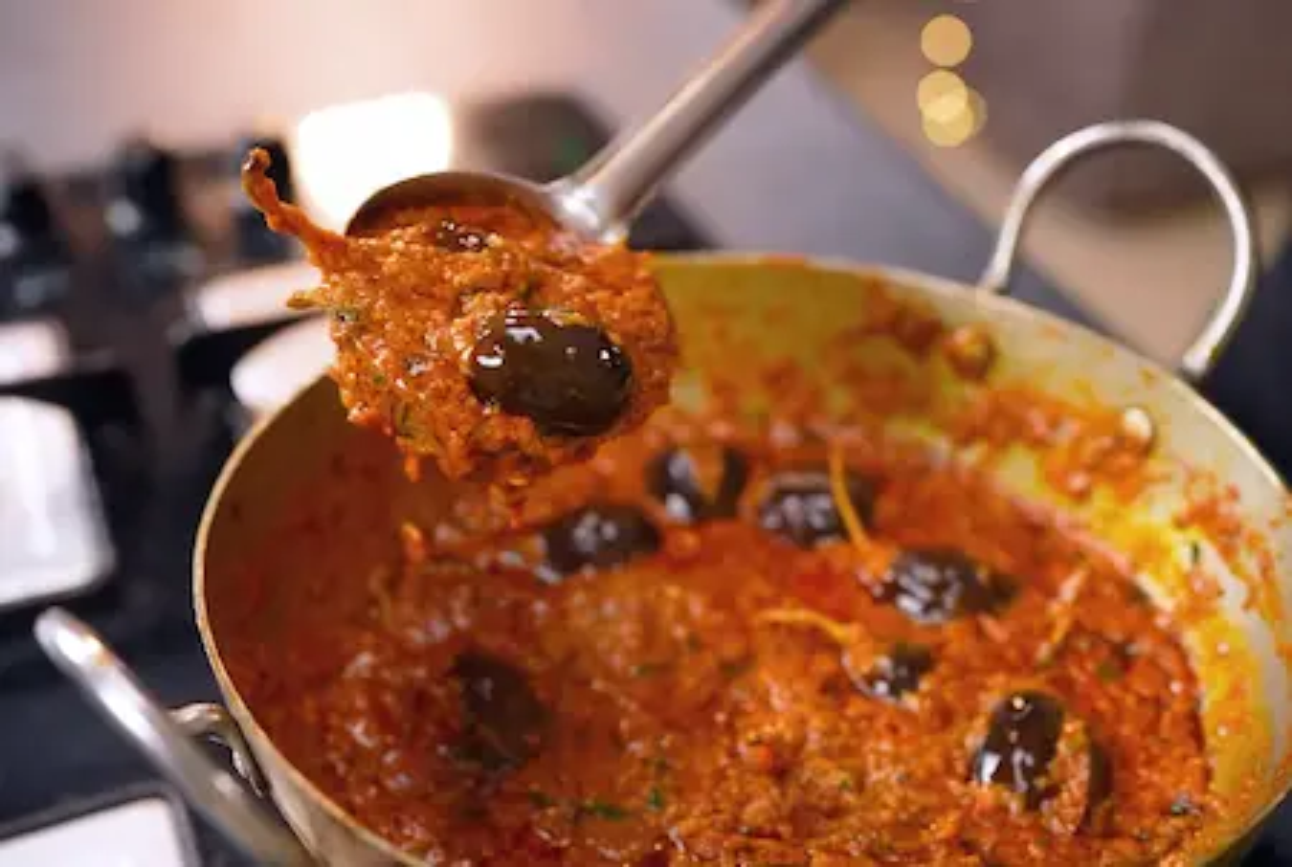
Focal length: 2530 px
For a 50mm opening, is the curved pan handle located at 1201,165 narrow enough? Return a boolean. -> False
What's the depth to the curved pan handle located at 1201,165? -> 68.4cm
